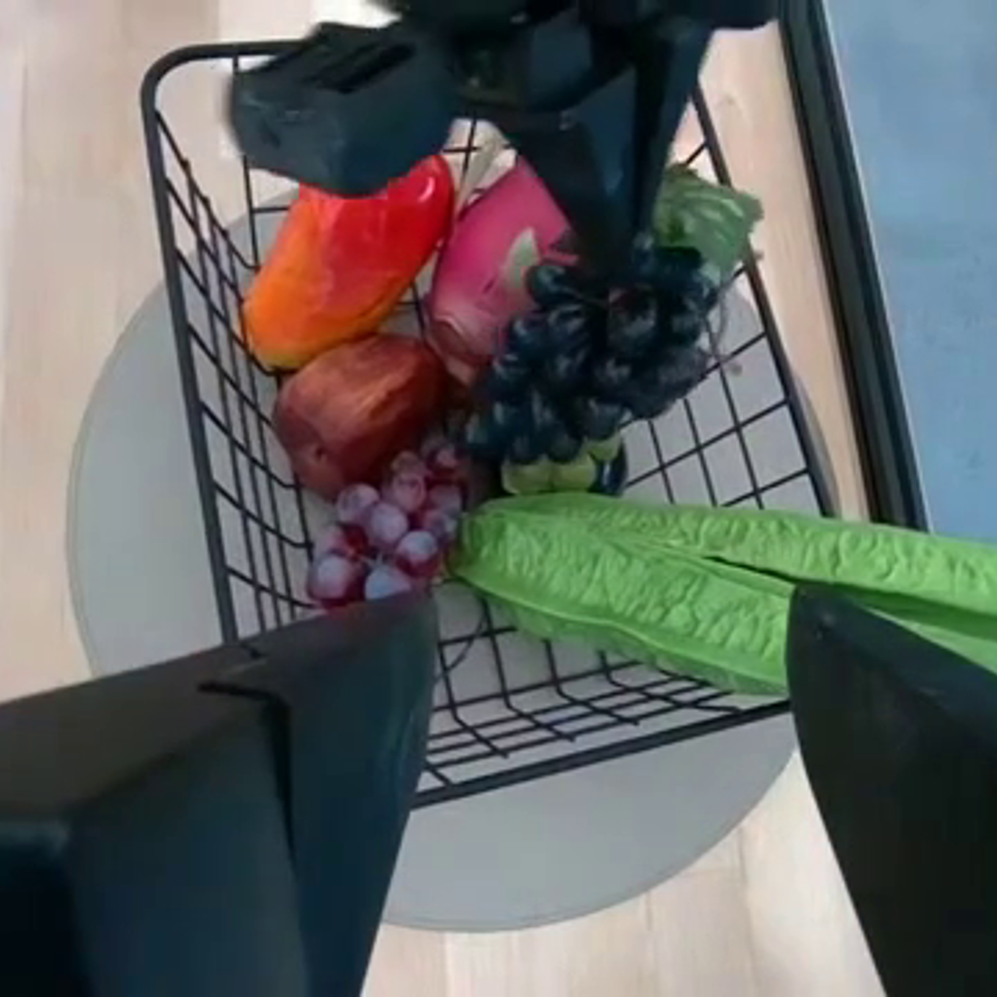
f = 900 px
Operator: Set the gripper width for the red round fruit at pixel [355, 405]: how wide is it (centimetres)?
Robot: 5.2 centimetres, roughly.
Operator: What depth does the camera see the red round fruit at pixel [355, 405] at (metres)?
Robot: Around 0.363 metres.
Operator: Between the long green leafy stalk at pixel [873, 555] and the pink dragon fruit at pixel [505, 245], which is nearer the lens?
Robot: The long green leafy stalk is the nearer one.
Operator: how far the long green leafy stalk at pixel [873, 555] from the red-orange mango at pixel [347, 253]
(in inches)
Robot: Best guess: 9.2 inches.
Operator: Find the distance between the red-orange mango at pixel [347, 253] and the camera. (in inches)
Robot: Approximately 14.5 inches.
